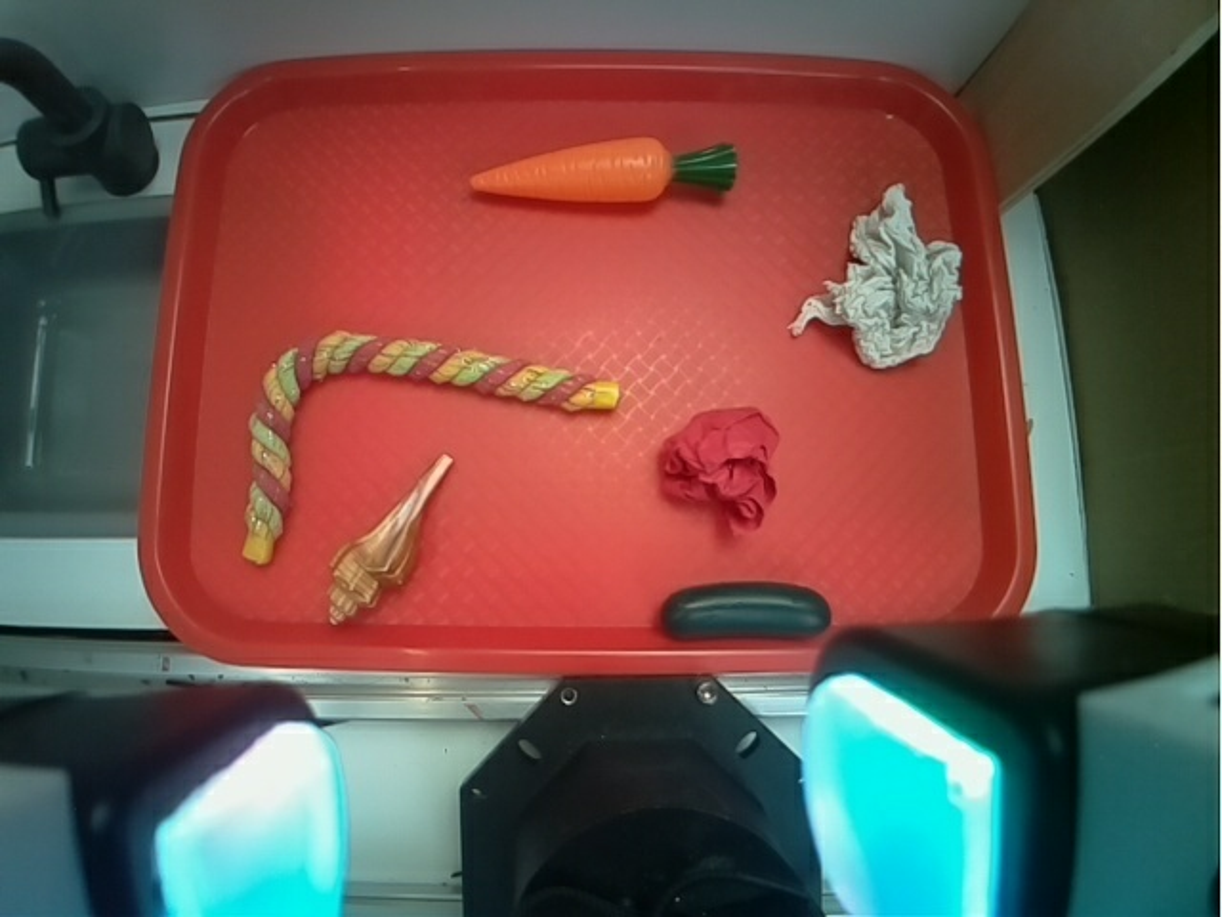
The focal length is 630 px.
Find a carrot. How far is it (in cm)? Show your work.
Location: (631, 170)
Edges: (493, 170), (736, 170)
Size in the image = 736 - 493 = 243 px
Real size: about 11.6 cm
Distance = focal length * real size / size in the image = 630 * 11.6 / 243 = 30.1 cm
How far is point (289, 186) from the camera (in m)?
0.31
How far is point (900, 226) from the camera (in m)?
0.29
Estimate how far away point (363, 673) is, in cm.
28.0
